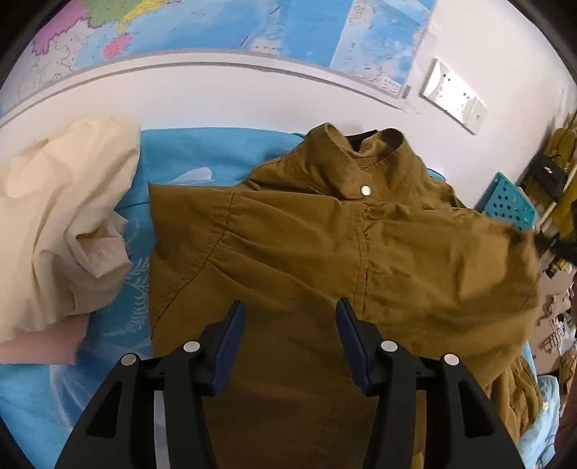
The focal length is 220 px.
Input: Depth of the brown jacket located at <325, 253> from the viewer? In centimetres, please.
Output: 16.3 centimeters
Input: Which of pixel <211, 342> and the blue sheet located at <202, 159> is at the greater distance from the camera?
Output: the blue sheet located at <202, 159>
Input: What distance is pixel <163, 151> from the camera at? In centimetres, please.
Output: 23.5 centimeters
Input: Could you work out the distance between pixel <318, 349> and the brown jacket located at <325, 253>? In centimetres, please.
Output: 6.9 centimeters
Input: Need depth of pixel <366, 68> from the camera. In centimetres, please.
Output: 22.4 centimeters
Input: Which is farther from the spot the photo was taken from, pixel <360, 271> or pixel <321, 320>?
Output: pixel <360, 271>
